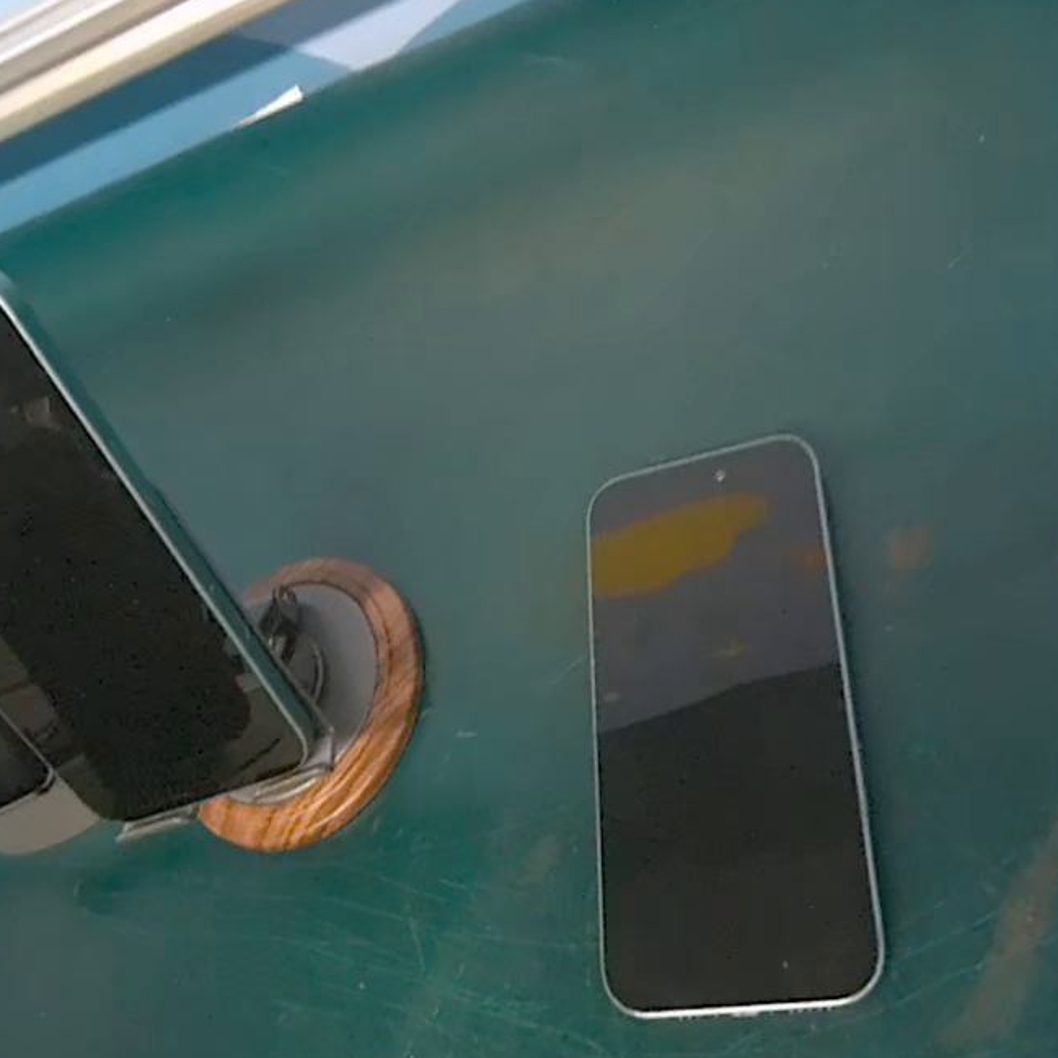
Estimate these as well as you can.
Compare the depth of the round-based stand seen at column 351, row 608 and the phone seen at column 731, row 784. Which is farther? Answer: round-based stand
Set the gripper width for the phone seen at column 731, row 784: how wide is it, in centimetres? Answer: 6.9
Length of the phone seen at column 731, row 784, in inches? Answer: 5.8
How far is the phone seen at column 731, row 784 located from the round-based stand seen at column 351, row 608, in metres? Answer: 0.139
